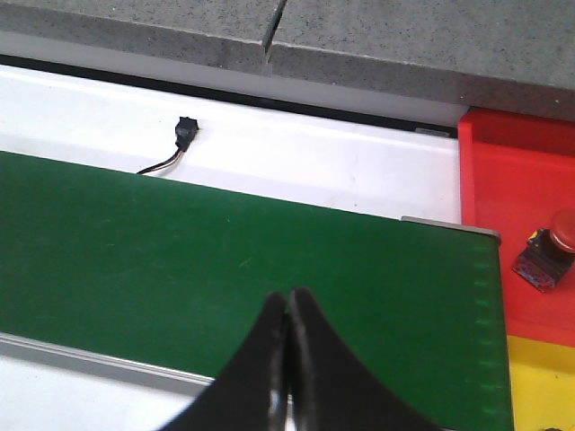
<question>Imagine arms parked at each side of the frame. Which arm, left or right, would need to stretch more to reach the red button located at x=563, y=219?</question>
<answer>left</answer>
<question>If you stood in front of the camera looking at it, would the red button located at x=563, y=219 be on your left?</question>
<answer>yes</answer>
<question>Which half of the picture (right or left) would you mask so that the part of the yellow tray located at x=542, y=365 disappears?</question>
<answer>right</answer>
